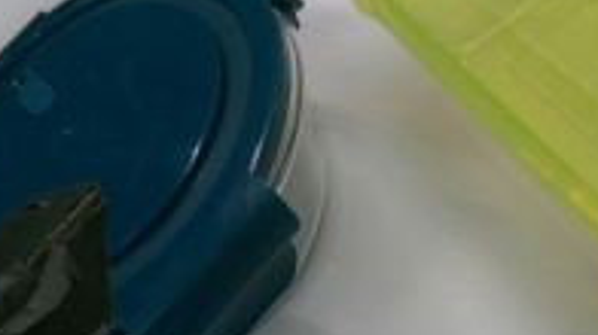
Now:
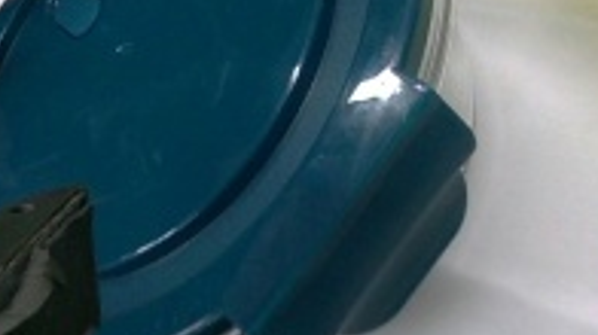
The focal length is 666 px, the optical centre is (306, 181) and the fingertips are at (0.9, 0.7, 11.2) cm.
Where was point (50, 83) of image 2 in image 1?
[5, 147]
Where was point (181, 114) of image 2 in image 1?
[107, 180]
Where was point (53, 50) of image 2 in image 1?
[13, 124]
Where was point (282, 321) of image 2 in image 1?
[160, 328]
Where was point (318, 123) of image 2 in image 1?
[205, 192]
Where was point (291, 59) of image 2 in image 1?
[189, 150]
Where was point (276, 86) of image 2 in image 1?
[177, 169]
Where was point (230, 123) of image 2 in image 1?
[141, 190]
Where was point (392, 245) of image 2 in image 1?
[237, 284]
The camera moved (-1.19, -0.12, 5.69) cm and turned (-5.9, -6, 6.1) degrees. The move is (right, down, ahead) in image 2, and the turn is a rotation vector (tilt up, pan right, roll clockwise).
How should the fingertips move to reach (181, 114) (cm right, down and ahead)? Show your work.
Same point in image 1: (107, 180)
Lens distortion: small
Corrected for the turn = (107, 180) rotated by (5.9, 6, -6.1) degrees = (178, 129)
Disparity in y = 129 − 114 = 15 px
Pixels from centre = 129 − 181 = -52 px
Depth = (focal length × move down − pixels from centre × move ahead) ÷ disparity = (666 × (-0.12) − (-52) × 5.69) ÷ 15 = (-79.92 − (-295.88)) ÷ 15 = 215.96 ÷ 15 = 14.4 cm
Right of the camera = (x − centre x) × depth ÷ focal length = (181 − 306) × 14.4 ÷ 666 = -2.7 cm
Down from the camera = (y − centre y) × depth ÷ focal length = (114 − 181) × 14.4 ÷ 666 = -1.4 cm
From the fingertips = (right, down, depth) − fingertips = (-2.7, -1.4, 14.4) − (0.9, 0.7, 11.2) = (-3.6, -2.1, 3.2) cm
Would closing now pinch that exact spot? no
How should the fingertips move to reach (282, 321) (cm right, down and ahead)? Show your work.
Same point in image 1: (160, 328)
Lens distortion: small
Corrected for the turn = (160, 328) rotated by (5.9, 6, -6.1) degrees = (246, 266)
Disparity in y = 266 − 321 = -55 px
Pixels from centre = 266 − 181 = 85 px
Depth = (focal length × move down − pixels from centre × move ahead) ÷ disparity = (666 × (-0.12) − 85 × 5.69) ÷ (-55) = (-79.92 − 483.65) ÷ (-55) = -563.57 ÷ (-55) = 10.2 cm
Right of the camera = (x − centre x) × depth ÷ focal length = (282 − 306) × 10.2 ÷ 666 = -0.4 cm
Down from the camera = (y − centre y) × depth ÷ focal length = (321 − 181) × 10.2 ÷ 666 = 2.1 cm
From the fingertips = (right, down, depth) − fingertips = (-0.4, 2.1, 10.2) − (0.9, 0.7, 11.2) = (-1.3, 1.4, -1.0) cm
Would closing now pinch that exact spot? maybe
